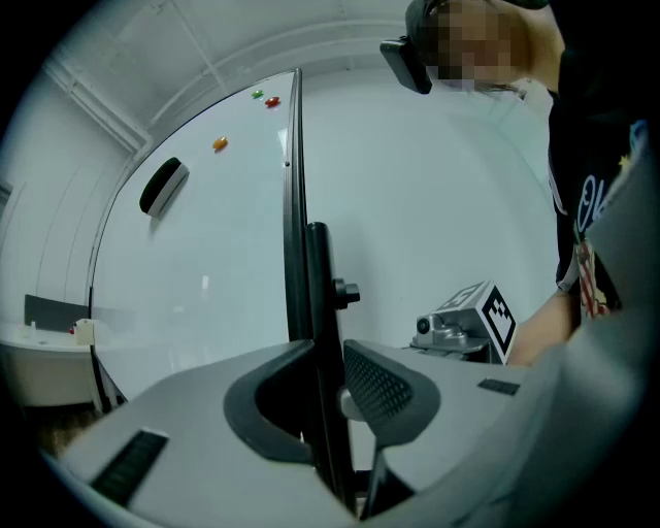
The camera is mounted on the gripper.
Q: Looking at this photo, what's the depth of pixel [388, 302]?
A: Its depth is about 50.6 centimetres.
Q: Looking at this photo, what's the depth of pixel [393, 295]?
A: Its depth is about 50.9 centimetres.
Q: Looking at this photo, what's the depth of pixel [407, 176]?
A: Its depth is about 60.7 centimetres.
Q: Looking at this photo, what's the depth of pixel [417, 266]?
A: Its depth is about 51.6 centimetres.
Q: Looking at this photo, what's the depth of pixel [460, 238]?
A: Its depth is about 50.5 centimetres.
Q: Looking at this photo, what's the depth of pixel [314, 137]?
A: Its depth is about 78.0 centimetres.
